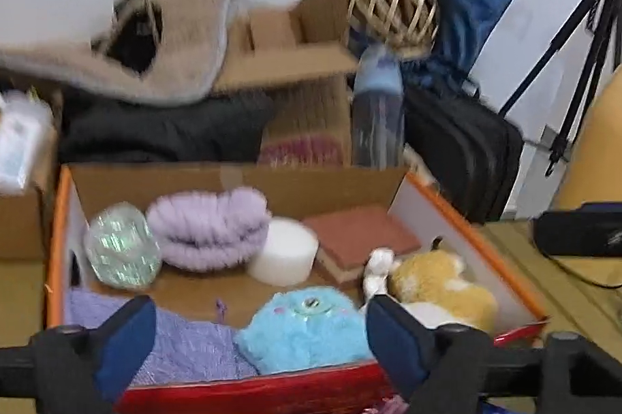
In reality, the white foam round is 1.8 inches wide.
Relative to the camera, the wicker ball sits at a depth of 33.2 inches.
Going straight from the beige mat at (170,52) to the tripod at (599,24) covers 34.6 inches.
